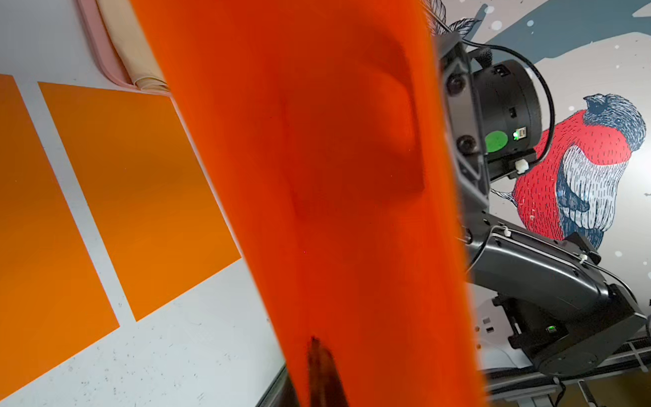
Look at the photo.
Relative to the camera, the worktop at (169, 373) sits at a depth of 16 in.
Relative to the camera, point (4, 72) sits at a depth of 14 in.
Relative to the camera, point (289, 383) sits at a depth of 3 in.
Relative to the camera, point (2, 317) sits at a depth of 11 in.
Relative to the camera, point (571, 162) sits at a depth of 26 in.
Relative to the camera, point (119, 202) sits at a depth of 17 in.
